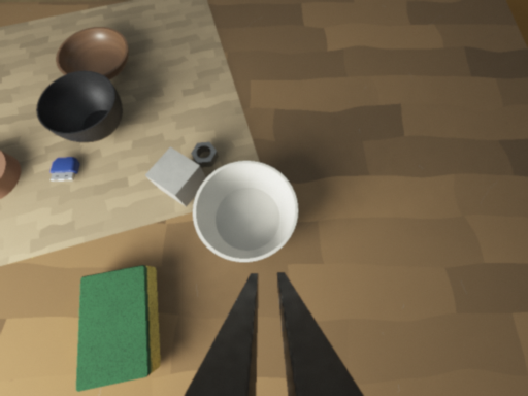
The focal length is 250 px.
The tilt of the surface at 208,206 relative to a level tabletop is 70 deg.
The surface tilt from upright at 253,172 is 18 deg.
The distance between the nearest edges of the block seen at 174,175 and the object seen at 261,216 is 1.5cm.
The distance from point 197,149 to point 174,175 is 5.3cm.
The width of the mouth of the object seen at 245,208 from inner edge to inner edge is 9.5cm.
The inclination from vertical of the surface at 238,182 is 21 deg.
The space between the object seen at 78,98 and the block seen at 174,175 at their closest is 7.7cm.
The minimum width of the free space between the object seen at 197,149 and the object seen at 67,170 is 13.3cm.
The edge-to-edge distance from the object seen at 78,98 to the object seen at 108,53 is 1.0cm.
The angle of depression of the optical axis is 71 deg.
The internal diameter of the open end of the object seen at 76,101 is 8.1cm.
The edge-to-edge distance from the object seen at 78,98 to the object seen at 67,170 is 1.9cm.
